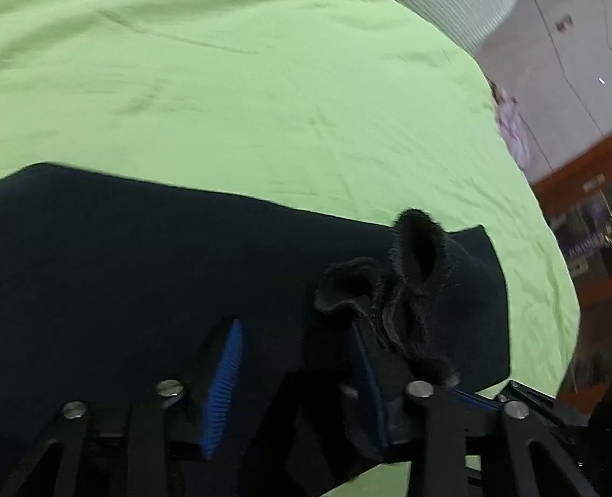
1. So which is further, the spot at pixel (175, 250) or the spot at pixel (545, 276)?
the spot at pixel (545, 276)
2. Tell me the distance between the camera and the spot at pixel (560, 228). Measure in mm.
1825 mm
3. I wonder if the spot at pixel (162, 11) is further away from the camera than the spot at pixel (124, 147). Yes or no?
yes
